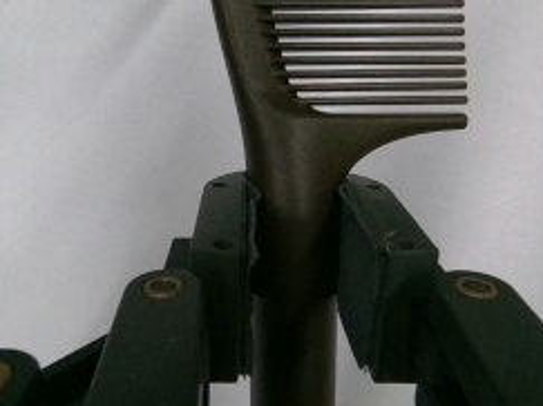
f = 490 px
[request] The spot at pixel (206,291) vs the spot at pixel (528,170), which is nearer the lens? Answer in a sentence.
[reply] Of the two, the spot at pixel (206,291) and the spot at pixel (528,170), the one nearest the camera is the spot at pixel (206,291).
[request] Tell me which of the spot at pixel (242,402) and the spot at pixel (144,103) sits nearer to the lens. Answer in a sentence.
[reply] In the depth comparison of the spot at pixel (242,402) and the spot at pixel (144,103), the closer one is the spot at pixel (242,402).
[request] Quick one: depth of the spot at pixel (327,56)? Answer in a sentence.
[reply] The estimated depth of the spot at pixel (327,56) from the camera is 9 centimetres.
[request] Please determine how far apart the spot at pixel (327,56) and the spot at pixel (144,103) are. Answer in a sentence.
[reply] Taking depth into account, the spot at pixel (327,56) and the spot at pixel (144,103) are 10 centimetres apart.
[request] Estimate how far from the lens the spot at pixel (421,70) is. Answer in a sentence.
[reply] The depth of the spot at pixel (421,70) is 9 centimetres.
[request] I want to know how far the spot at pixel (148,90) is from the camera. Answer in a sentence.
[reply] The spot at pixel (148,90) has a depth from the camera of 18 centimetres.
